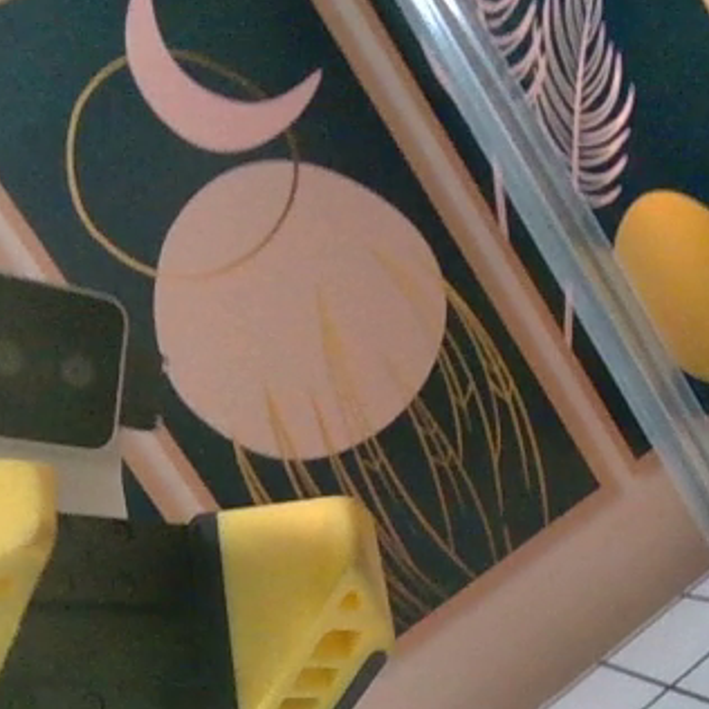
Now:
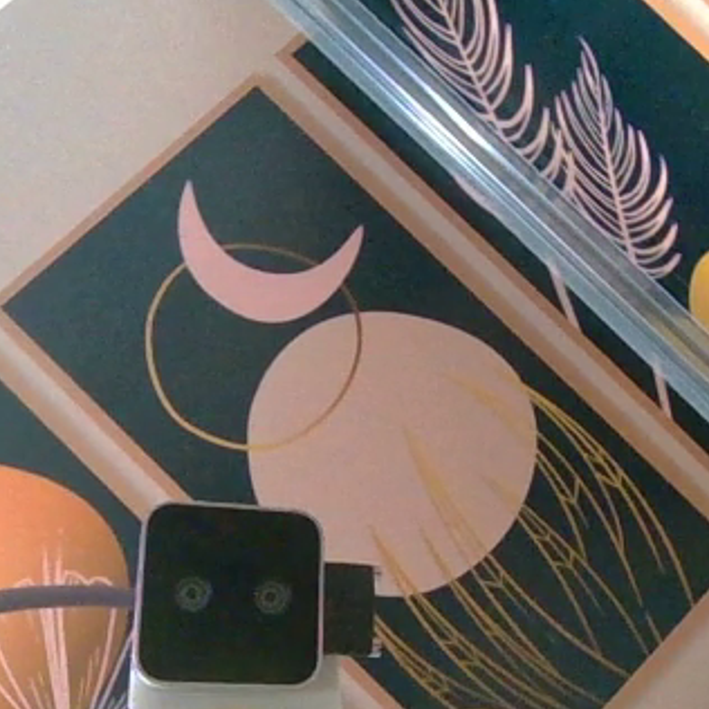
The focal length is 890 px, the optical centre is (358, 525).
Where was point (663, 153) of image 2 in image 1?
[634, 82]
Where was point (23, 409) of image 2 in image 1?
out of view
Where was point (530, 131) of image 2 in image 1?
[512, 21]
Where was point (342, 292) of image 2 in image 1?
[285, 137]
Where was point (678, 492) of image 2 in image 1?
[559, 418]
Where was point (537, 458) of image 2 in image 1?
[439, 354]
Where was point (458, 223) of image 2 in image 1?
[417, 97]
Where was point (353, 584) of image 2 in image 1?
moved
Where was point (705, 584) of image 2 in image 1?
[562, 508]
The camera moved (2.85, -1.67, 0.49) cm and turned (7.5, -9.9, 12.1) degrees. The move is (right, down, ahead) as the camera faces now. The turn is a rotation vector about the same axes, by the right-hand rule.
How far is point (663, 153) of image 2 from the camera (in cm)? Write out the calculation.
In image 1: (634, 82)
Lens distortion: small
With the camera's turn undone = (634, 82) rotated by (-7.5, 9.9, -12.1) degrees = (700, 134)
Shift in x = 700 - 663 = 37 px
Pixels from centre = 700 - 358 = 342 px
Depth = (focal length * move right - pixels from centre * move ahead) / shift = (890 * 2.85 - 342 * 0.49) / 37 = (2536.5 - 167.58) / 37 = 2368.92 / 37 = 64.0 cm
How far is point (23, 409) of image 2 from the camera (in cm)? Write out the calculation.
In image 1: out of view, so can't triangulate
Estimated depth ≈ 75.1 cm
